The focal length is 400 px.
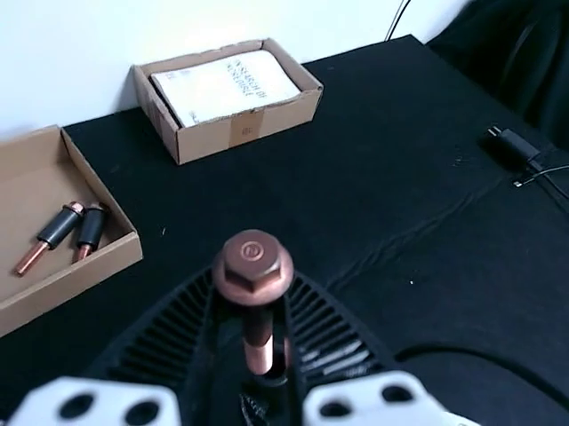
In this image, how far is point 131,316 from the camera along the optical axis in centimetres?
30.8

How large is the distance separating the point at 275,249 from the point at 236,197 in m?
0.276

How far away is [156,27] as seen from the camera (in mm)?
384

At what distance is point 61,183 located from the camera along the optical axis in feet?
1.183

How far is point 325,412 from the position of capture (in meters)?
0.074

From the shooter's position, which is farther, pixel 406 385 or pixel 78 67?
pixel 78 67

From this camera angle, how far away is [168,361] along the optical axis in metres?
0.084

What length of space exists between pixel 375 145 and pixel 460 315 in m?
0.202

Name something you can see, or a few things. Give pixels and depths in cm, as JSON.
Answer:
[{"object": "cardboard box", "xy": [72, 275], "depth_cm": 29.6}]

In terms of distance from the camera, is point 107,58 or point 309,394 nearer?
point 309,394

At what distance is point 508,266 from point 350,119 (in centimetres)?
22.7

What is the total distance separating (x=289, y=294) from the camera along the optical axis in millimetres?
108

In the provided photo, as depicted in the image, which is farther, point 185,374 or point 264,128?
point 264,128

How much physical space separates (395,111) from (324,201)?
0.590ft

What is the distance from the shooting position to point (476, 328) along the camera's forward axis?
1.154 ft

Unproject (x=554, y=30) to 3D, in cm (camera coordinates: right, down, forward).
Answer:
(38.2, -24.4, 55.3)

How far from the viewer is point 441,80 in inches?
21.89

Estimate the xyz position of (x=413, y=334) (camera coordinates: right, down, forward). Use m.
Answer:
(0.114, 0.106, 0.338)
